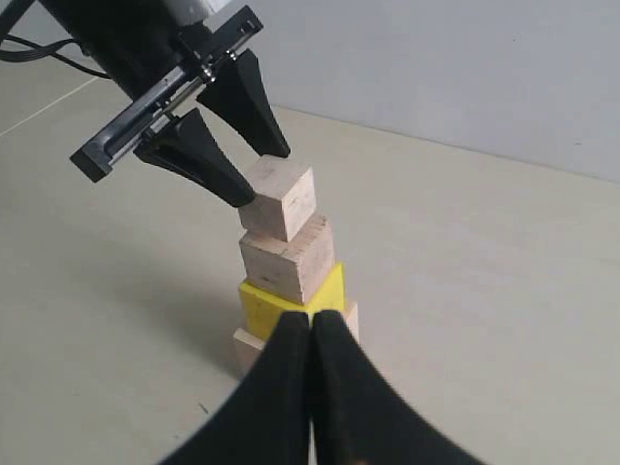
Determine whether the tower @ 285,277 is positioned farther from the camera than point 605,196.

no

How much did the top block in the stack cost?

I can't tell what the block cost from the photo.

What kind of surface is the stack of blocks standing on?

A plain, pale, flat surface

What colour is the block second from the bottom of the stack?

Yellow

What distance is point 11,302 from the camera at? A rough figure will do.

0.60 metres

